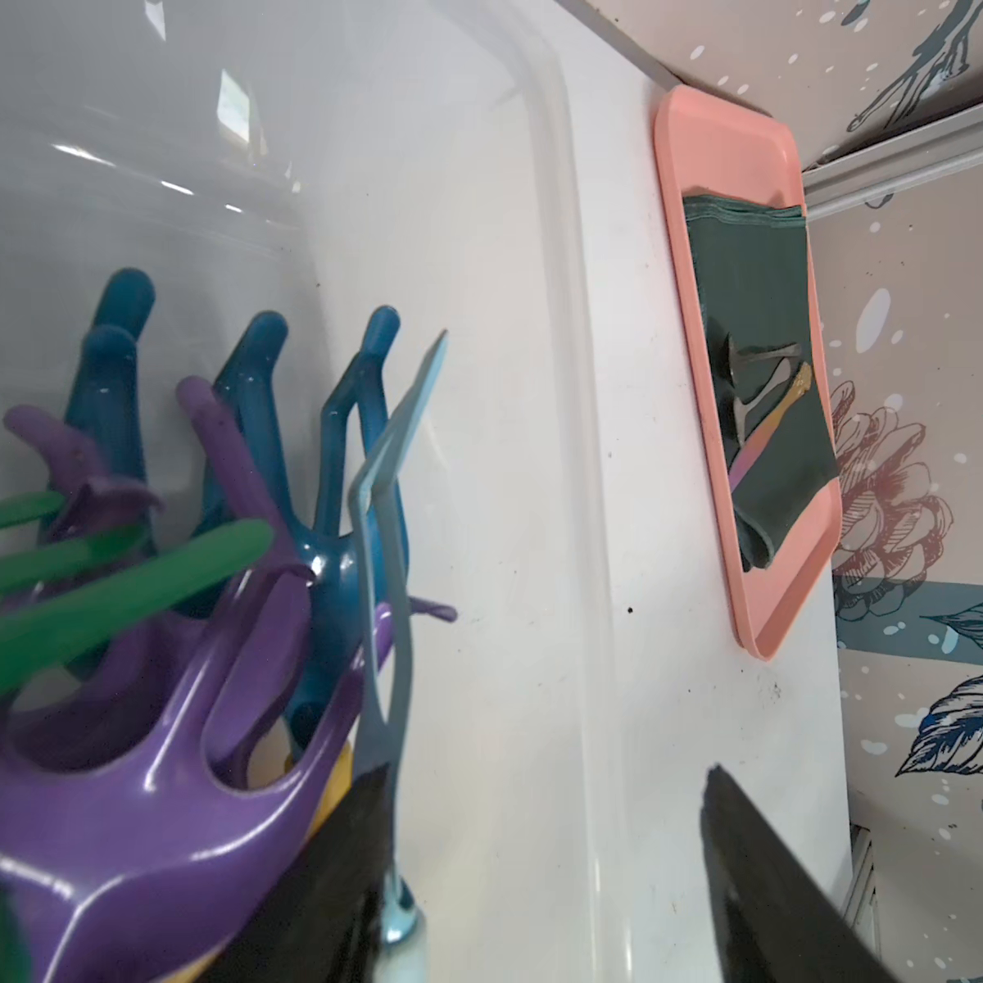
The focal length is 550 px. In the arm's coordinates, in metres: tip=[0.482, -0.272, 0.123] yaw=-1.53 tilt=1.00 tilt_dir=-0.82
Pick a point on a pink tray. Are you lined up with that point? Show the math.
Pink tray: pixel (722, 148)
Where the gripper would land if lowered vertically: (272, 690)
Offset right in the image ≈ 0.304 m
Offset up in the image ≈ 0.316 m
Image right, in the arm's axes = (cos(yaw), sin(yaw)) = (cos(-1.53), sin(-1.53)) = (0.041, -0.999)
Image up, in the arm's axes = (-sin(yaw), cos(yaw)) = (0.999, 0.041)
Move = offset right × image right + offset up × image up = 0.304 × (0.041, -0.999) + 0.316 × (0.999, 0.041) = (0.328, -0.291) m
New position = tip + move = (0.482, -0.272) + (0.328, -0.291) = (0.810, -0.563) m
Distance to move = √(0.328² + (-0.291)²) = 0.438 m
Lined up (within 0.02 m)? 0.438 ≥ 0.02, so no
